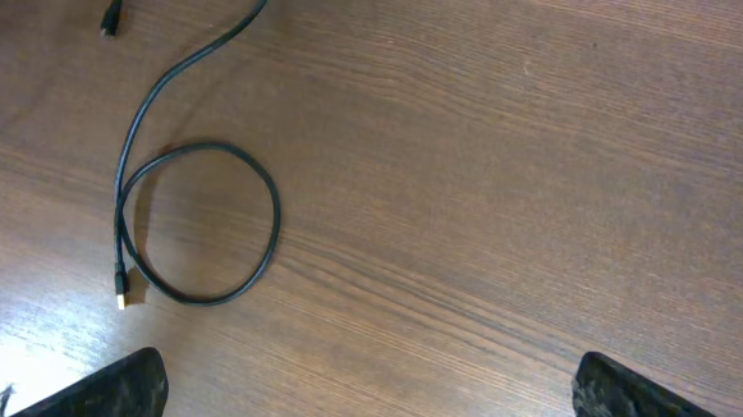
<question>Determine the lateral and vertical displacement of the end effector required to align it with the small plug at x=110, y=21 in the tool frame. (Unit: millimeters) Roughly is fine.</question>
<answer>242 mm left and 88 mm up in the end effector's frame.</answer>
<question>How far ahead, along the approach direction, is the small plug at x=110, y=21 from the gripper fingers? (Unit: millimeters) Roughly is fine.</question>
<answer>The small plug at x=110, y=21 is 351 mm ahead.</answer>
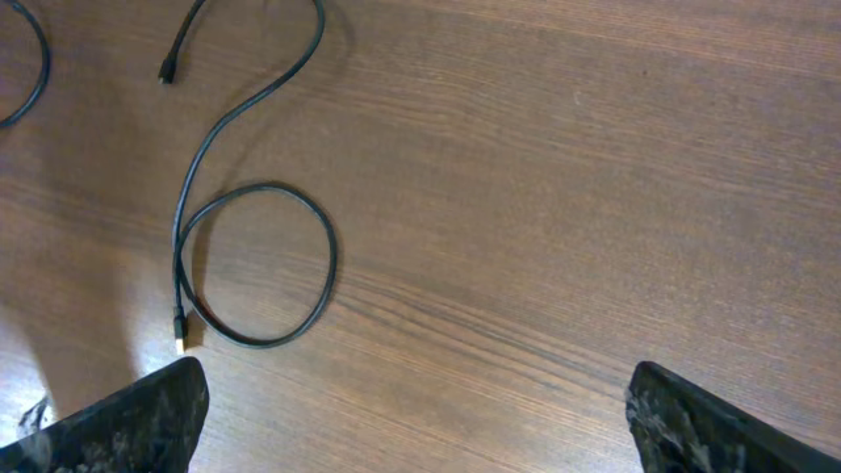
<question>How far ahead, along the approach direction, is the small plug at x=179, y=322 from the gripper fingers? (Unit: millimeters) Roughly is fine.</question>
<answer>The small plug at x=179, y=322 is 235 mm ahead.</answer>
